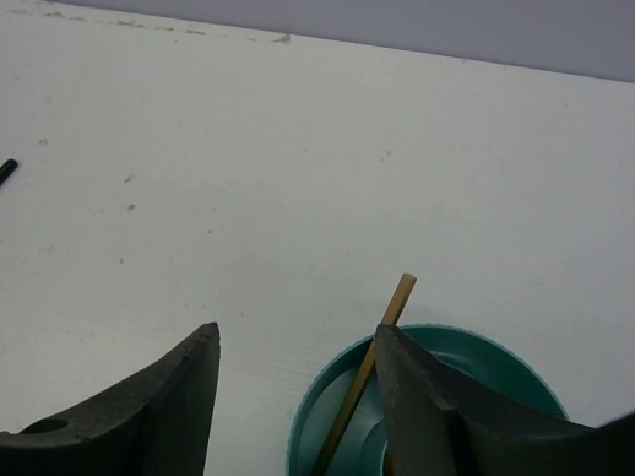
<question>By what amount is pixel (494,296) deeper than pixel (468,361)?</question>
<answer>7.9 centimetres</answer>
<question>I need the actual distance from pixel (620,31) to pixel (10,394), not the on-screen one.</question>
<answer>55.3 centimetres</answer>
<question>Kindly provide the distance between pixel (494,296) and pixel (468,361).</question>
<answer>9.5 centimetres</answer>
<question>What's the depth to pixel (245,464)?</question>
<answer>31.5 centimetres</answer>
<question>How far off is pixel (620,31) from whoever took this picture?</question>
<answer>40.9 centimetres</answer>
<question>Can you tell me which is farther away, pixel (10,394) or pixel (513,162)?</question>
<answer>pixel (513,162)</answer>
<question>Using depth, how far is pixel (513,162) from pixel (245,464)?</question>
<answer>31.8 centimetres</answer>
